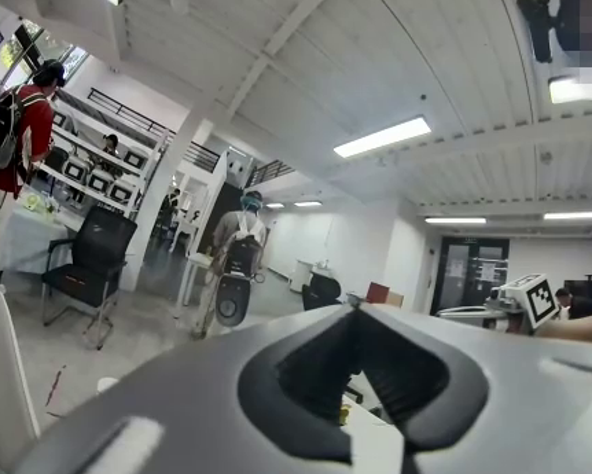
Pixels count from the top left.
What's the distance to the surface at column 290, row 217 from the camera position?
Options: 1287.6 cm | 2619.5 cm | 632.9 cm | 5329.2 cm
632.9 cm
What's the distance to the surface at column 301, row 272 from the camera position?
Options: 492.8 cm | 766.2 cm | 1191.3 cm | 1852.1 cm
492.8 cm
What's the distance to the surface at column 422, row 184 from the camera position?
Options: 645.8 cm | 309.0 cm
309.0 cm
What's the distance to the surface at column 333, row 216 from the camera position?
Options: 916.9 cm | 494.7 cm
494.7 cm
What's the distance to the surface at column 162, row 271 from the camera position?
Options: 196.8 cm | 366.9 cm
366.9 cm
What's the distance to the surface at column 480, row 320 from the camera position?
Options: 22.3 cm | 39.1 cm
22.3 cm
